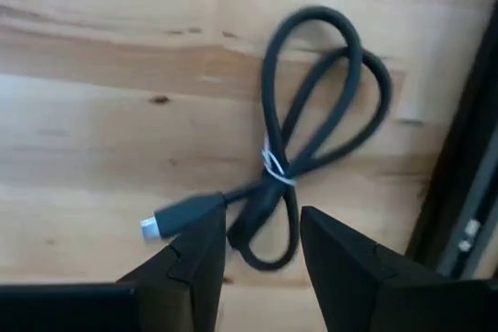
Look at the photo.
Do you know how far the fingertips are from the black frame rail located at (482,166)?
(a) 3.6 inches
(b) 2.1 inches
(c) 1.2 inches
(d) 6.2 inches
a
